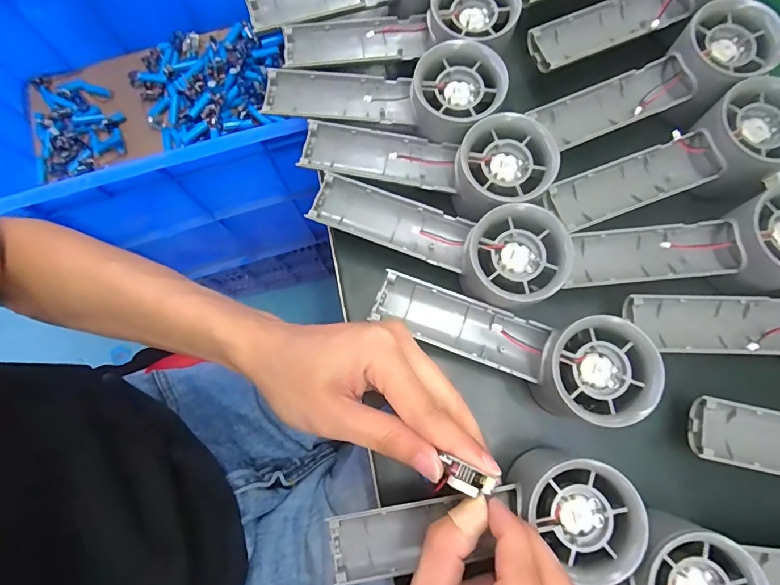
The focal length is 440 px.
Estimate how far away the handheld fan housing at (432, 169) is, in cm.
27.9
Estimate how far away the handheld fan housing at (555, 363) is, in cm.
25.9
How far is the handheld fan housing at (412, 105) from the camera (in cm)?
29.3
